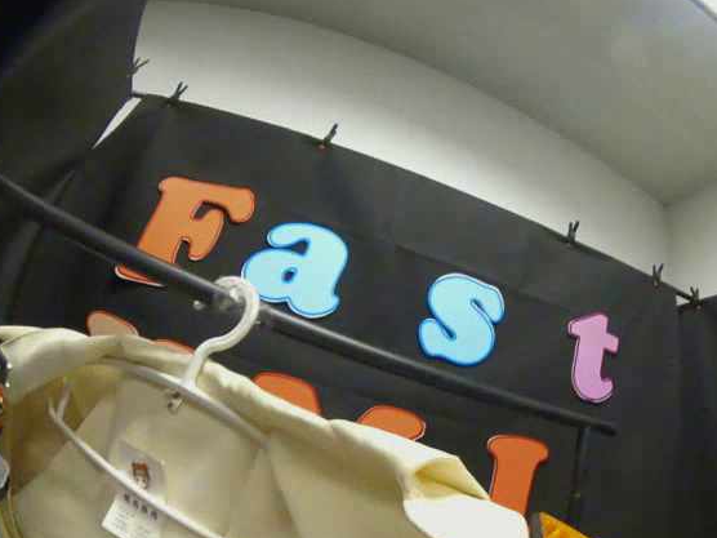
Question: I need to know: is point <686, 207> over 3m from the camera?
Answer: No.

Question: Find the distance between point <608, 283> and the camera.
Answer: Approx. 1.13m.

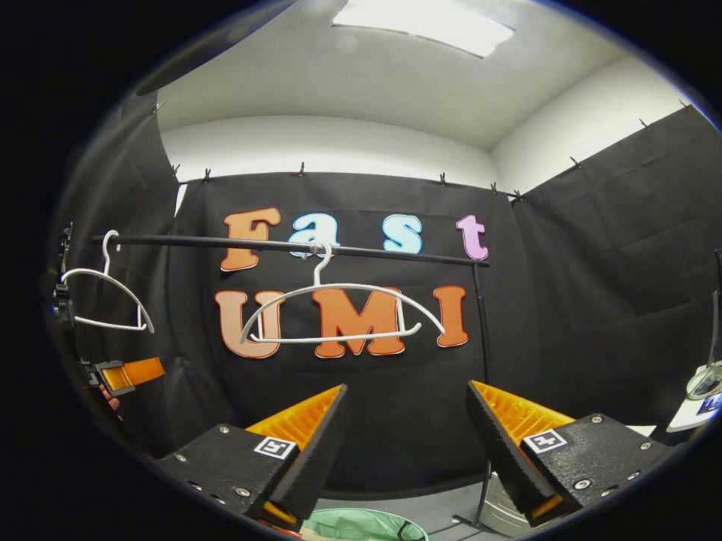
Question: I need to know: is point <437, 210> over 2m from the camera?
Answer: No.

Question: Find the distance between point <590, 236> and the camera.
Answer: Approx. 0.81m.

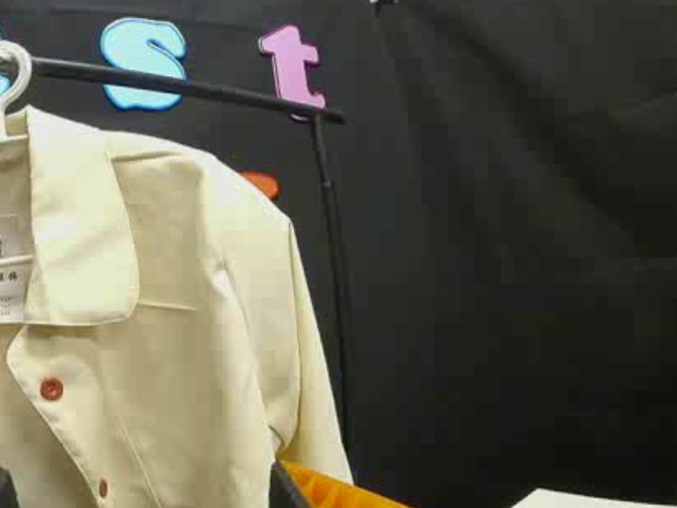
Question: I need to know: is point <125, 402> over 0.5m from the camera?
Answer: No.

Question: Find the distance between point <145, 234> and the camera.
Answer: Approx. 0.35m.

